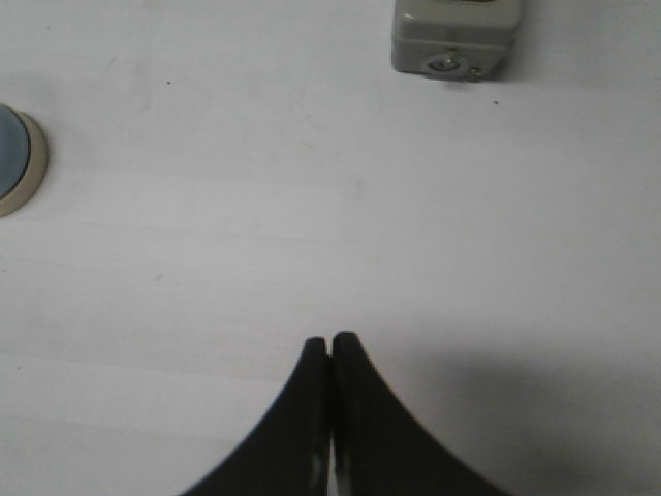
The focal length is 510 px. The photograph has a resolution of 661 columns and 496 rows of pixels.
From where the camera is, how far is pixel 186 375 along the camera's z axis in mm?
262

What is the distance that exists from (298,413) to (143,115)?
0.823ft

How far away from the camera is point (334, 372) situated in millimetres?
97

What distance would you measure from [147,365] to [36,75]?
0.178 m

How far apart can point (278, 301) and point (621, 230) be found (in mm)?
187

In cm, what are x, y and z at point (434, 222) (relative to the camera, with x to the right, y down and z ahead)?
(5.8, -0.7, 27.7)

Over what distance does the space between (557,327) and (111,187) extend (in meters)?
0.249

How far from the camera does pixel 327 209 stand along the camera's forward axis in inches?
11.00

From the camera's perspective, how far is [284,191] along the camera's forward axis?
11.09 inches

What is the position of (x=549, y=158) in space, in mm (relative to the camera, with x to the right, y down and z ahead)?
(123, -43, 283)

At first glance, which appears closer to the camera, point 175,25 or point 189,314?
point 189,314

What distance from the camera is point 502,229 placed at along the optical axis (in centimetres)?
27.5

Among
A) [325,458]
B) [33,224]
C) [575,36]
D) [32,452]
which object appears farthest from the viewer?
[575,36]

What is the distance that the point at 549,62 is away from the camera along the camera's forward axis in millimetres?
295

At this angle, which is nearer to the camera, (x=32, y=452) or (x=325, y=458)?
(x=325, y=458)

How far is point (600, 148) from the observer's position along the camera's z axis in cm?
28.4

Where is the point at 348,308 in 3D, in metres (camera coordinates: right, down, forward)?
(0.011, 0.038, 0.269)

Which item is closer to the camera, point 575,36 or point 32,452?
point 32,452

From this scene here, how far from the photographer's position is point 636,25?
301mm

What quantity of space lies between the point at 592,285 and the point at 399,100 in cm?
14.4

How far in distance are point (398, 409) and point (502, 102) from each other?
0.249 metres

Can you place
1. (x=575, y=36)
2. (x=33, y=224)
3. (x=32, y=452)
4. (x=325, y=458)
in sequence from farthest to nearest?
(x=575, y=36)
(x=33, y=224)
(x=32, y=452)
(x=325, y=458)

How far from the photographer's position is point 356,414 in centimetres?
8.2
